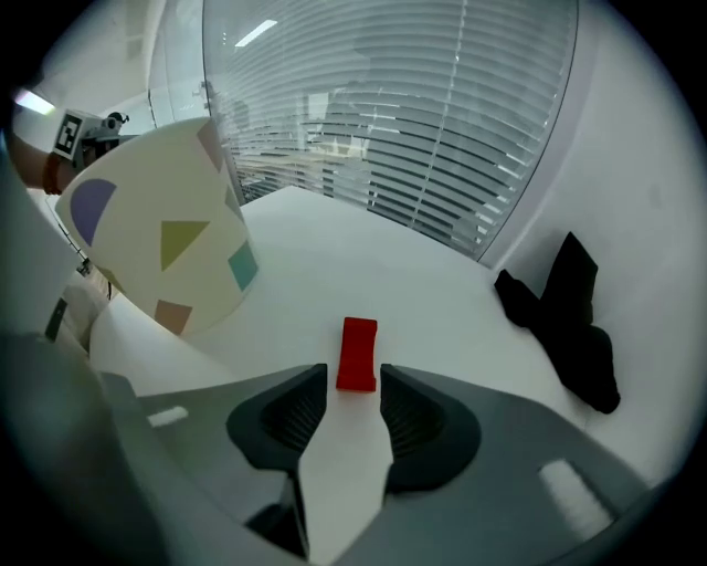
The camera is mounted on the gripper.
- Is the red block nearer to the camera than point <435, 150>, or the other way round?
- The red block.
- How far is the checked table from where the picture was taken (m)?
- Not in view.
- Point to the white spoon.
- White spoon not visible.
